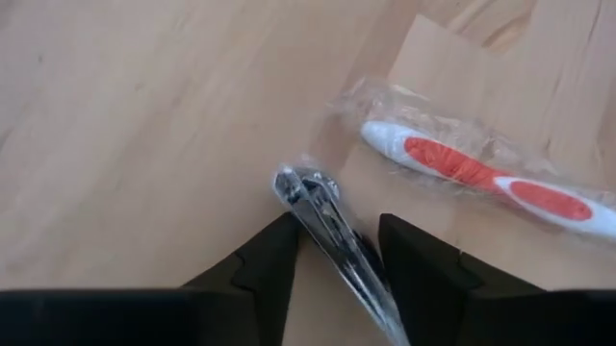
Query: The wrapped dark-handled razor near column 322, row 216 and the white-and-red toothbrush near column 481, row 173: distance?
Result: 55 mm
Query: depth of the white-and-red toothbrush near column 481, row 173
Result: 101 mm
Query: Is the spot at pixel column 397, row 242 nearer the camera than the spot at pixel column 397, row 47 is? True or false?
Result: true
